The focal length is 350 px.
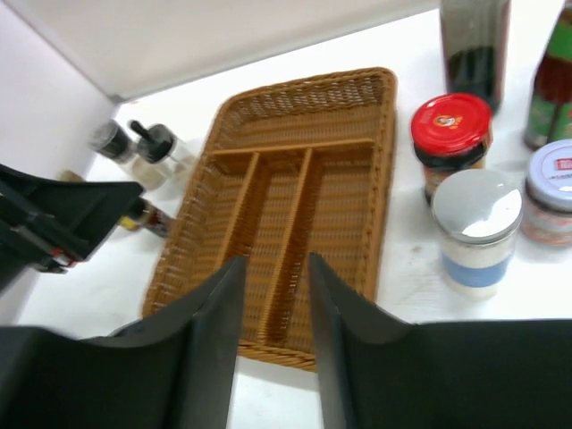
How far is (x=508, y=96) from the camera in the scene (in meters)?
0.444

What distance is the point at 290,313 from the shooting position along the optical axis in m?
0.419

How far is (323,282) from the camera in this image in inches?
4.28

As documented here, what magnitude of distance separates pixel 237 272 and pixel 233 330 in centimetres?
2.1

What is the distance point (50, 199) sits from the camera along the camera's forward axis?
281 mm

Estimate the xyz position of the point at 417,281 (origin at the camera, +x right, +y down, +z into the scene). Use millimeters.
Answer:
(143, 71, 385)

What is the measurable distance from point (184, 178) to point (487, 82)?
457 mm

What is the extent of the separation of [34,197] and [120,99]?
0.784 m

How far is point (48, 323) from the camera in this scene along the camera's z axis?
619 mm

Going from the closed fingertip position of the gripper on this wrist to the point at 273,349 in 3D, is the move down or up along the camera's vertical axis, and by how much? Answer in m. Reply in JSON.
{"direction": "down", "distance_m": 0.114}

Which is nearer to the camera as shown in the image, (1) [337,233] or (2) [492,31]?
(2) [492,31]

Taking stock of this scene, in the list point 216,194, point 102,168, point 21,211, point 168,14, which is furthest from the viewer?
point 102,168

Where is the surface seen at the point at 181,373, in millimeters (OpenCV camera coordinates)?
(-20, 29, 66)

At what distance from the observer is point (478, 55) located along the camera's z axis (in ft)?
1.187

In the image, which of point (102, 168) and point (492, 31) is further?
point (102, 168)

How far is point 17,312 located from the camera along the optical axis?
2.352 feet

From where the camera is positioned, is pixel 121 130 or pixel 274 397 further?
pixel 121 130

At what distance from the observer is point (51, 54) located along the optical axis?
32.46 inches

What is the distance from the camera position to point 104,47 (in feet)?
2.620

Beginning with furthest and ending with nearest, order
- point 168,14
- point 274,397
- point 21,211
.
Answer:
point 168,14, point 274,397, point 21,211

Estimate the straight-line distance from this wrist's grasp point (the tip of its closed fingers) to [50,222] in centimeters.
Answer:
22.0

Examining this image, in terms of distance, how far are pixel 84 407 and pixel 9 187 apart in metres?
0.285

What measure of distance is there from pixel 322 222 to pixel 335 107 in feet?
0.644

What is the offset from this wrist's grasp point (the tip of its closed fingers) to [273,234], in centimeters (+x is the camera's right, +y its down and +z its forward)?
(-1.5, 0.4, 33.8)

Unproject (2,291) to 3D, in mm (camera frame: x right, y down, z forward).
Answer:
(-223, 58, 272)

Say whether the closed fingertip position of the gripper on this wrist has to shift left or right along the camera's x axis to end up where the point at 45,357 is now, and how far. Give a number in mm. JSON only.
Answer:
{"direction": "left", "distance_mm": 19}

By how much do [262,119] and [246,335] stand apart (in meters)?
0.362
